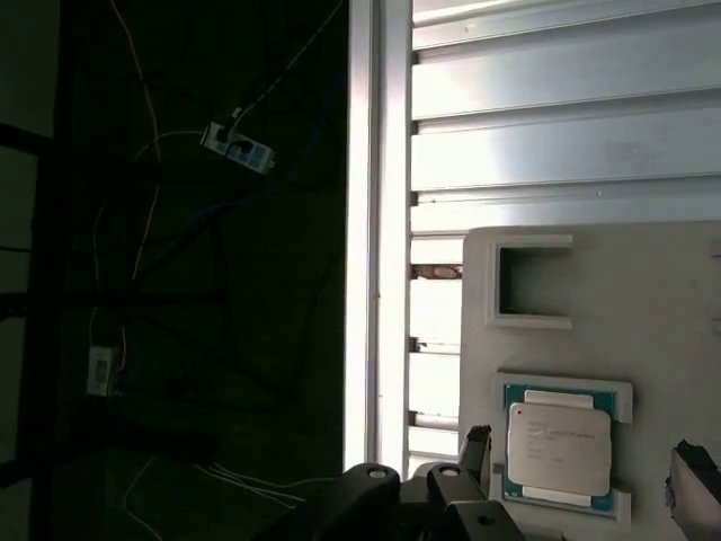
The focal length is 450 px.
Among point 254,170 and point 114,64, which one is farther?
point 114,64

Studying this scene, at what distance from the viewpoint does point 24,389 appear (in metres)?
1.20

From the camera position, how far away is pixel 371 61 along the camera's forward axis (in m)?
0.24

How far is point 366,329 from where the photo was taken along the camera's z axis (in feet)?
0.76

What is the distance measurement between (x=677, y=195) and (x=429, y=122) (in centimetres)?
11.7

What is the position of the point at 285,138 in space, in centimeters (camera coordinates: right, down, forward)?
(-18.3, -35.4, 112.0)

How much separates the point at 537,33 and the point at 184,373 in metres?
1.21

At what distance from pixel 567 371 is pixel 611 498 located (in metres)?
0.06

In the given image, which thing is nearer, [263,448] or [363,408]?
[363,408]

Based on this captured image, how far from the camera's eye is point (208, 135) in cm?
120.5

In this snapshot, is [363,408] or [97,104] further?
[97,104]

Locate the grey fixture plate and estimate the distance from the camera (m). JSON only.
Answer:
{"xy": [630, 293], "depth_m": 0.194}

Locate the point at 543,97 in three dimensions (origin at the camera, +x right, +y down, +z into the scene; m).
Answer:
(0.088, -0.086, 0.209)

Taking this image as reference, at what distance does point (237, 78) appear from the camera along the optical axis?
1187 mm

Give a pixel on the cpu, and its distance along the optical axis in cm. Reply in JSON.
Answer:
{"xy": [558, 443], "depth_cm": 20.1}

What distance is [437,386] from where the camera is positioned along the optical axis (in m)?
0.23

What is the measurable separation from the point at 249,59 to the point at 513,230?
1168mm

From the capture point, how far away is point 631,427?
0.635 feet

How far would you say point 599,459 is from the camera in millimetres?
194
